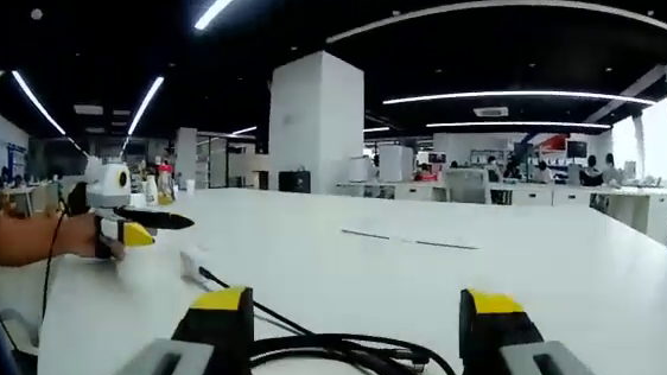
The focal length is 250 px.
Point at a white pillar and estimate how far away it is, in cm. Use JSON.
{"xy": [315, 126], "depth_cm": 323.7}
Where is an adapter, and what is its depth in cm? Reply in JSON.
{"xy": [191, 264], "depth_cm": 25.3}
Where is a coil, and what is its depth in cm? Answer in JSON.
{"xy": [372, 360], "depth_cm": 13.9}
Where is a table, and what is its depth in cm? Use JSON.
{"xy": [556, 274], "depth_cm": 24.3}
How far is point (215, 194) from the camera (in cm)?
137.8
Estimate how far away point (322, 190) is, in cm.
324.9
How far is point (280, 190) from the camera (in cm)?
320.9
